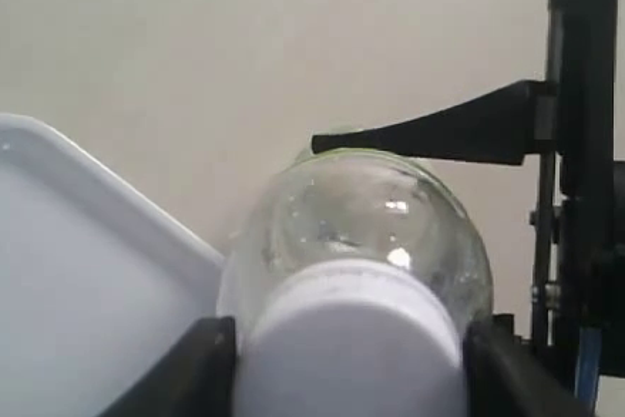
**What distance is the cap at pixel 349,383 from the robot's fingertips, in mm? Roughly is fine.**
21 mm.

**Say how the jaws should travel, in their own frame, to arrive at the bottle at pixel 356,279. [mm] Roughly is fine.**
1 mm left, 22 mm up, 8 mm back.

